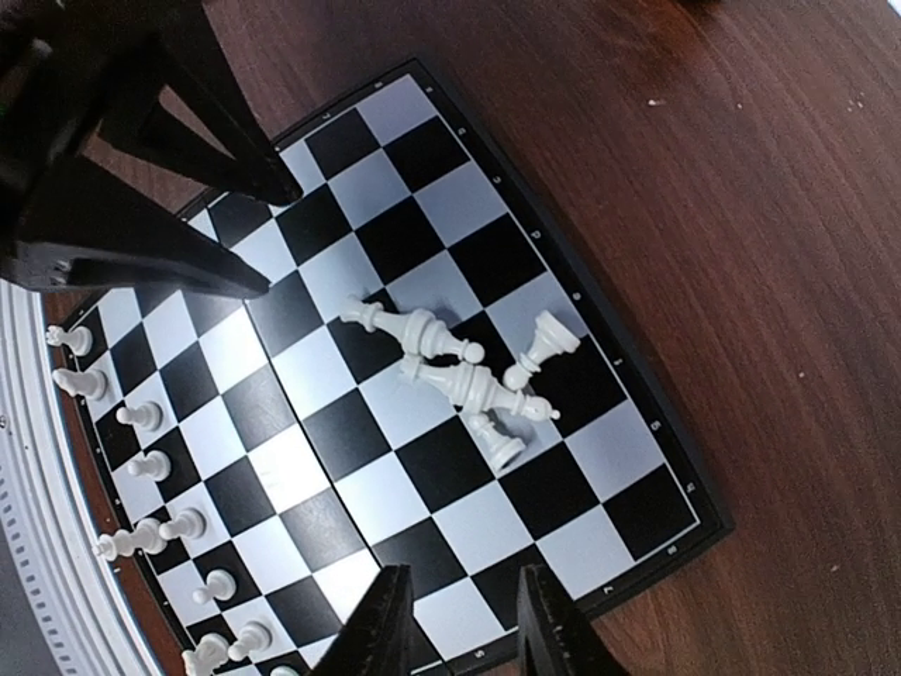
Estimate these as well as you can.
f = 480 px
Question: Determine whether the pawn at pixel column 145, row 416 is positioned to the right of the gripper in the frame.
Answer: No

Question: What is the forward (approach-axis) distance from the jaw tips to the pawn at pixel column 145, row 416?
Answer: Still 0.109 m.

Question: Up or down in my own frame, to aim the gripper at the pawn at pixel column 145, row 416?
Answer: Shift down.

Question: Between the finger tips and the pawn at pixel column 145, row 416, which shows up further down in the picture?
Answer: In the picture, the finger tips appear further down.

